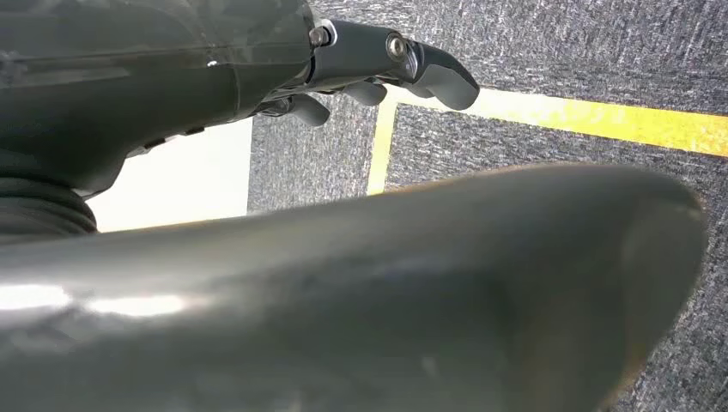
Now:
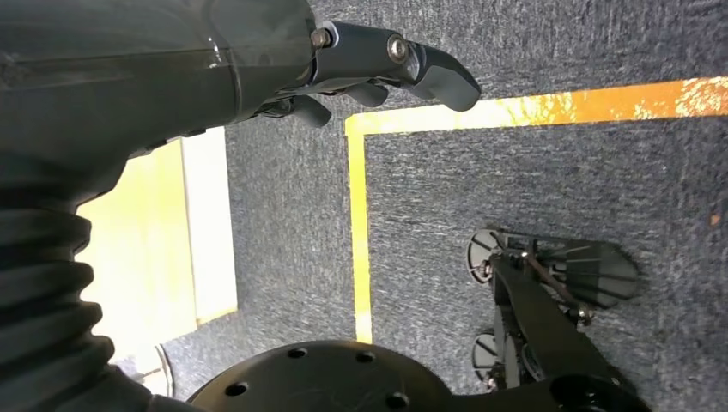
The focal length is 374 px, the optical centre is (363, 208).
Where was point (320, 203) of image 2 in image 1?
[340, 162]
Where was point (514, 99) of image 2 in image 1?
[562, 99]
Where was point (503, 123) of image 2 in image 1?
[544, 123]
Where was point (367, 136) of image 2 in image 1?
[399, 105]
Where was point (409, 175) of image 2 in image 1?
[434, 154]
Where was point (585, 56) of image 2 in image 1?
[653, 69]
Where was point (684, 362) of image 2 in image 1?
[661, 397]
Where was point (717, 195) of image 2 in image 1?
out of view
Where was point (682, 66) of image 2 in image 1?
out of view
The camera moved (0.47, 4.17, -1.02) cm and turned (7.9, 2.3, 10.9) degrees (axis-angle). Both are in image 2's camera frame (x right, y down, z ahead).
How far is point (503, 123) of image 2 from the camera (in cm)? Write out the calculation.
Same point in image 1: (544, 123)
Lens distortion: small
Without the rotation = (544, 123) rotated by (-7.9, -2.3, -10.9) degrees = (508, 147)
Disparity in y = 147 − 123 = 24 px
Pixels from centre = 147 − 208 = -61 px
Depth = (focal length × move down − pixels from centre × move ahead) / disparity = (374 × 4.17 − (-61) × (-1.02)) / 24 = (1559.58 − 62.22) / 24 = 1497.36 / 24 = 62.4 cm
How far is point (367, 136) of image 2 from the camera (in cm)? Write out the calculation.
Same point in image 1: (399, 105)
Lens distortion: small
Without the rotation = (399, 105) rotated by (-7.9, -2.3, -10.9) degrees = (368, 155)
Disparity in y = 155 − 136 = 19 px
Pixels from centre = 155 − 208 = -53 px
Depth = (focal length × move down − pixels from centre × move ahead) / disparity = (374 × 4.17 − (-53) × (-1.02)) / 19 = (1559.58 − 54.06) / 19 = 1505.52 / 19 = 79.2 cm
